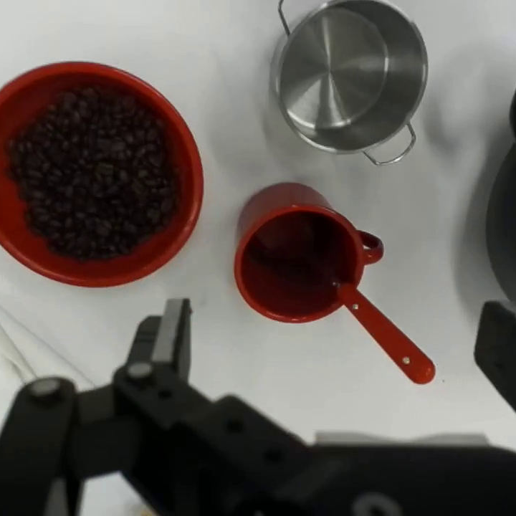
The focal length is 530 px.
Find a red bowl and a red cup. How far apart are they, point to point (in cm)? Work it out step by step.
Red bowl: pixel (20, 101), depth ≈ 35.6 cm
Red cup: pixel (291, 224), depth ≈ 42.7 cm
Offset in the image plane ≈ 20.7 cm
Depth offset = 42.7 − 35.6 = 7.1 cm
Total distance = √(offset in the image plane² + depth offset²) = √(20.7² + 7.1²) = 21.9 cm
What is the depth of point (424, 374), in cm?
31.0
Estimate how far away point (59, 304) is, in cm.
46.5
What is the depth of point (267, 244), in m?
0.435
